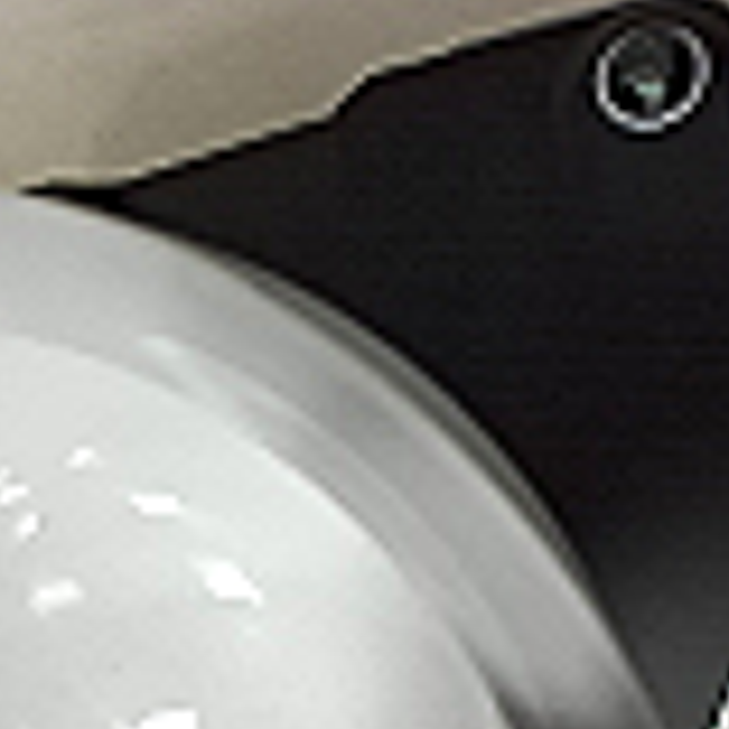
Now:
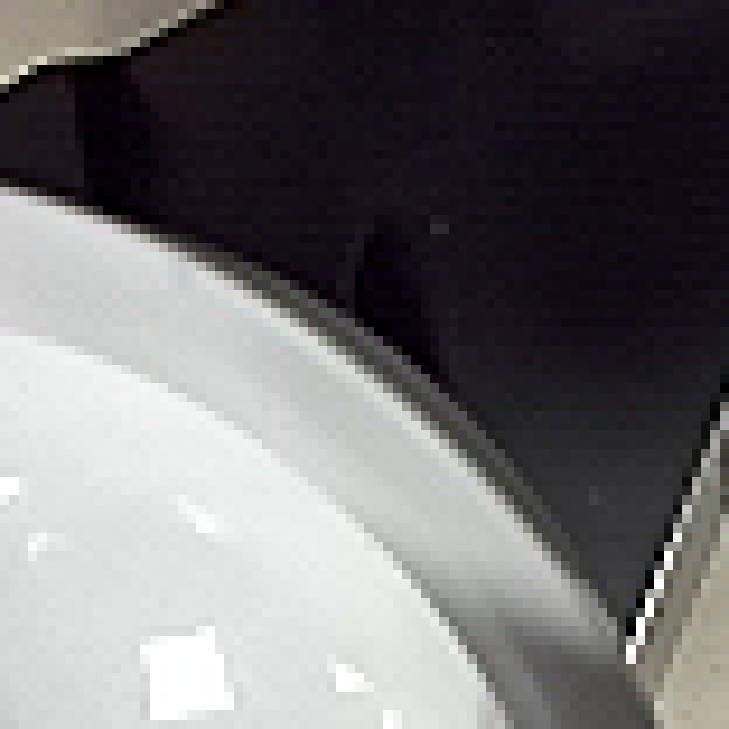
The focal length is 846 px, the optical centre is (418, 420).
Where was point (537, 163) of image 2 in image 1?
[565, 342]
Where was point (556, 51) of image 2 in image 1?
[590, 232]
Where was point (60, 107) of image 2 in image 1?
hidden
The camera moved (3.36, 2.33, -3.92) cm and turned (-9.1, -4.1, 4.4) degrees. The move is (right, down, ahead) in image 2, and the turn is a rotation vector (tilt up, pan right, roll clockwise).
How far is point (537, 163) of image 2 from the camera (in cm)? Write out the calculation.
Match in image 1: (565, 342)
Lens distortion: small
With the camera's turn undone = (565, 342) rotated by (9.1, 4.1, -4.4) degrees = (622, 187)
Parallax in x = 622 - 537 = 85 px
Pixels from centre = 622 - 418 = 204 px
Depth = (focal length · move right - pixels from centre · move ahead) / parallax = (846 · 3.36 - 204 · (-3.92)) / 85 = (2842.56 - (-799.68)) / 85 = 3642.24 / 85 = 42.8 cm
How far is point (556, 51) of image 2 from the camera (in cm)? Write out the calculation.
Match in image 1: (590, 232)
Lens distortion: small
With the camera's turn undone = (590, 232) rotated by (9.1, 4.1, -4.4) degrees = (643, 64)
Parallax in x = 643 - 556 = 87 px
Pixels from centre = 643 - 418 = 225 px
Depth = (focal length · move right - pixels from centre · move ahead) / parallax = (846 · 3.36 - 225 · (-3.92)) / 87 = (2842.56 - (-882)) / 87 = 3724.56 / 87 = 42.8 cm
